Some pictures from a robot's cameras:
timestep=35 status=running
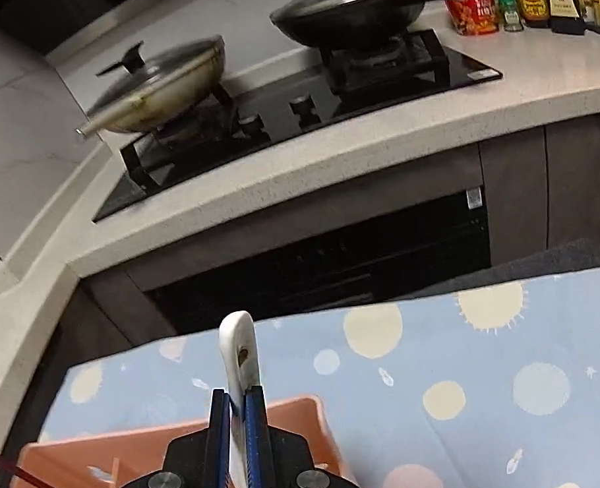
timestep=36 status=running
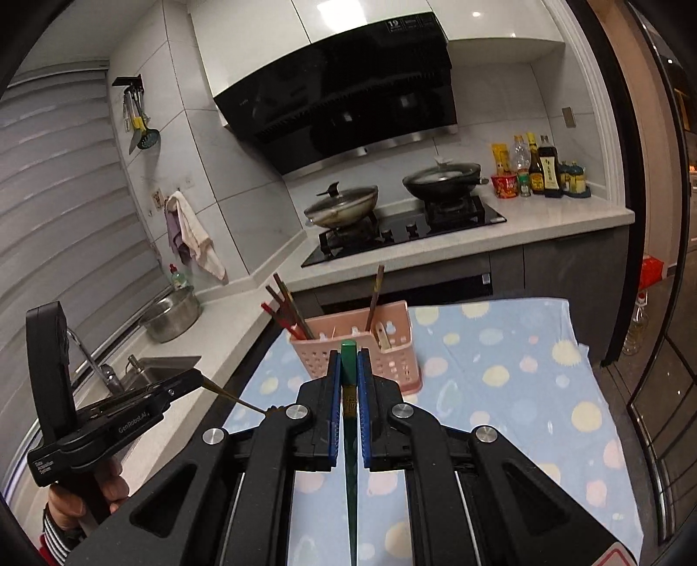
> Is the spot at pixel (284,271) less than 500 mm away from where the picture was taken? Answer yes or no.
No
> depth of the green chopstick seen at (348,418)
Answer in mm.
112
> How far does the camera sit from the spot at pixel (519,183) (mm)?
947
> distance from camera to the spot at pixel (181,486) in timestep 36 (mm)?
41
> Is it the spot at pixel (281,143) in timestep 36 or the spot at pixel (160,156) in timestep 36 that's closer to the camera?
spot at pixel (160,156) in timestep 36
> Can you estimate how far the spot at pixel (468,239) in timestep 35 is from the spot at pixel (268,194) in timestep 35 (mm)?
335
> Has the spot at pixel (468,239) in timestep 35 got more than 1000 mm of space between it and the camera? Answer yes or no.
No
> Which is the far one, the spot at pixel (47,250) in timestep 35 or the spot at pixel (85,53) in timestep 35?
spot at pixel (85,53) in timestep 35
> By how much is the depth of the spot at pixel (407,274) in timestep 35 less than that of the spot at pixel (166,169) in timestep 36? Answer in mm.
111
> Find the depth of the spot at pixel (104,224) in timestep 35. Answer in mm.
665
